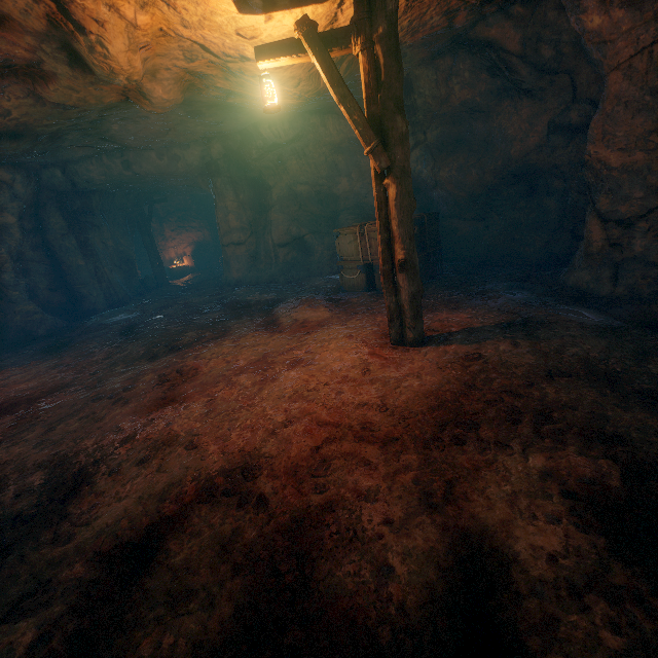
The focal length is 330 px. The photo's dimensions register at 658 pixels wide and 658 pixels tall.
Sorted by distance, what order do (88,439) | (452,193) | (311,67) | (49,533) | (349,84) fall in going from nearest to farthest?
(49,533), (88,439), (311,67), (349,84), (452,193)

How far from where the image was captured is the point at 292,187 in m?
12.5

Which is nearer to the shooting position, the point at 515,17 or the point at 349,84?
the point at 515,17

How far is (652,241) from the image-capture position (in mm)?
5133

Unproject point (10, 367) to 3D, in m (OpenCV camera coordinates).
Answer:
(-7.35, 0.89, 7.60)

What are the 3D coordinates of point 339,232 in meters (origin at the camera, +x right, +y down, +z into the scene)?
(0.28, -2.53, 8.67)

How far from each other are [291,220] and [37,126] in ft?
23.8

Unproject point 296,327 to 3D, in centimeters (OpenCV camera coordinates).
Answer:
(-69, -3, 698)

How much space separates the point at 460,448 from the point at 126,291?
1609 cm

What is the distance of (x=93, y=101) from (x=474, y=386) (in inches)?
308

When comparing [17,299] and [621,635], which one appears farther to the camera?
[17,299]

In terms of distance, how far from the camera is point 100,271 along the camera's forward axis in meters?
13.0

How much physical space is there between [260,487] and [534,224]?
9.00 metres

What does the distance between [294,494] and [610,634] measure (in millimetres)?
2061

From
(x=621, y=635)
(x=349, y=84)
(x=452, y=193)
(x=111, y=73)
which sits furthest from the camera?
(x=452, y=193)

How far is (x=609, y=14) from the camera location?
4789mm

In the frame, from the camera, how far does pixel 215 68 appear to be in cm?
600

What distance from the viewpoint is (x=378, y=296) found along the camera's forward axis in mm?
8180

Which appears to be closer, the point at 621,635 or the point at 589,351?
the point at 621,635

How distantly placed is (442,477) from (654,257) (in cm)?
536

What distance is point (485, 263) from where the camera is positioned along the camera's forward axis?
951 centimetres

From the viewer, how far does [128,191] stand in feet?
47.0

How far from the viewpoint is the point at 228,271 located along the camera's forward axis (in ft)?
43.7
